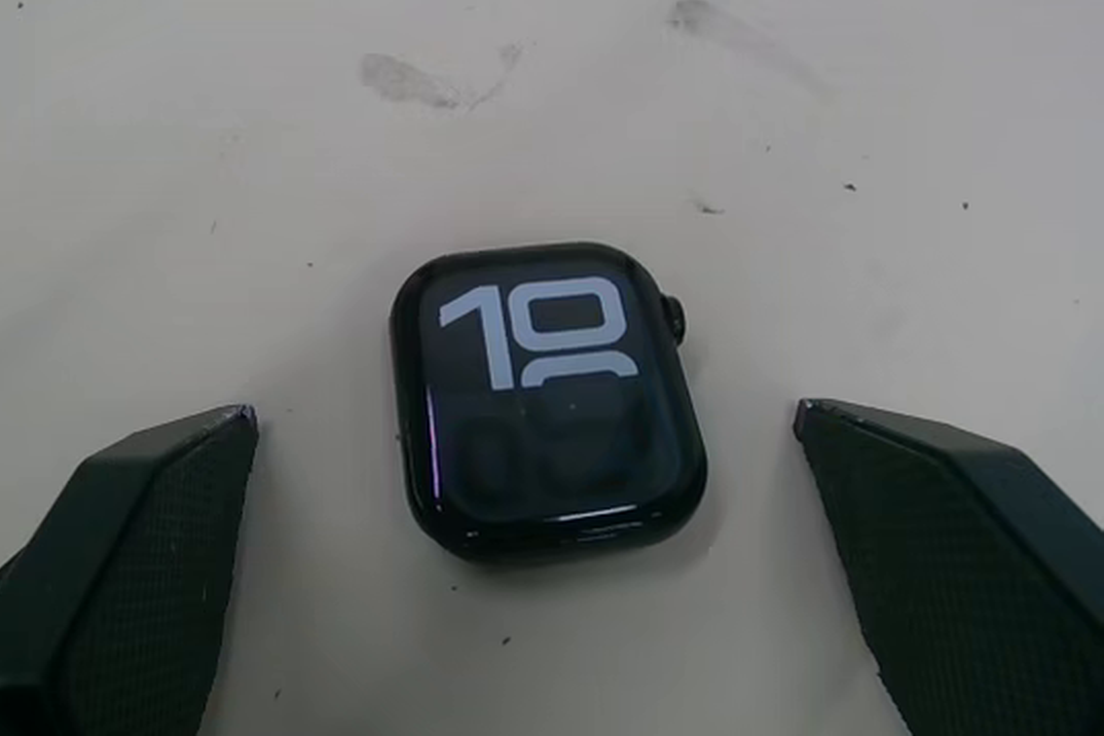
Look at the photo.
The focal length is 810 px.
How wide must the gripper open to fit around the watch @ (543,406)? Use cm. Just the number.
3.3

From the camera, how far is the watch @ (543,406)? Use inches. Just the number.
3.6

